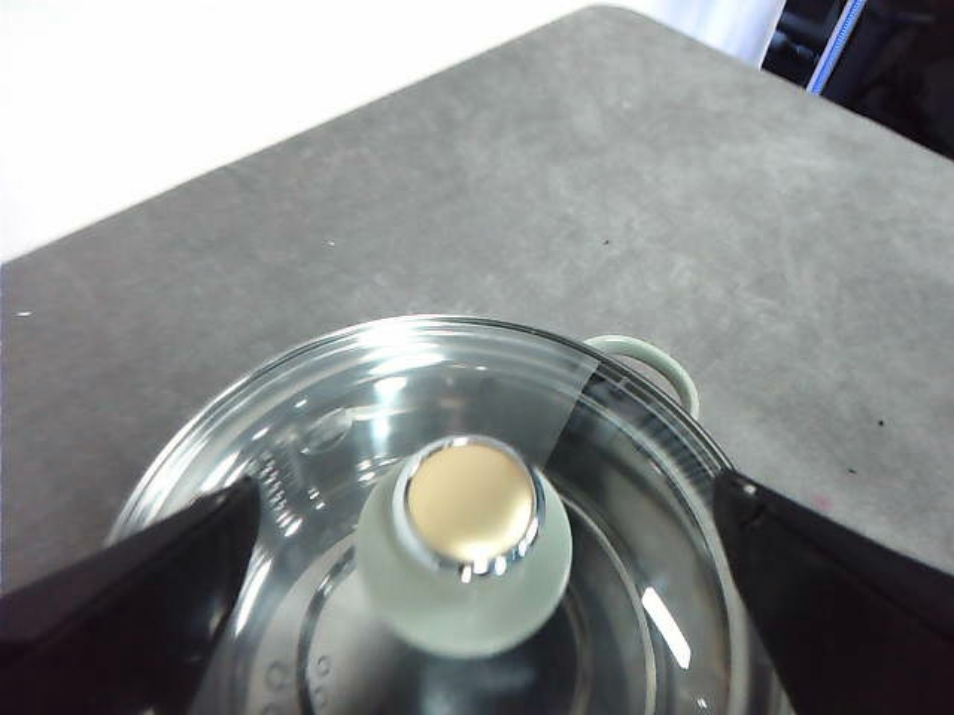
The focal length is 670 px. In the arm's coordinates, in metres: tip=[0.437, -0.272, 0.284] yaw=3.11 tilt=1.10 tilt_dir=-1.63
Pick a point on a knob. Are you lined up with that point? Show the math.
Knob: at (467, 539)
Spot straight below the gripper: (472, 658)
Offset right in the picture ≈ -0.003 m
Offset up in the picture ≈ 0.024 m
Picture right, in the arm's axes = (cos(yaw), sin(yaw)) = (cos(3.11), sin(3.11)) = (-1.000, 0.032)
Picture up, in the arm's axes = (-sin(yaw), cos(yaw)) = (-0.032, -1.000)
Move = offset right × picture right + offset up × picture up = -0.003 × (-1.000, 0.032) + 0.024 × (-0.032, -1.000) = (0.002, -0.024) m
Goal = tip + move = (0.437, -0.272) + (0.002, -0.024) = (0.439, -0.296) m
Distance to move = √(0.002² + (-0.024)²) = 0.024 m
Lined up (within 0.02 m)? 0.024 ≥ 0.02, so no
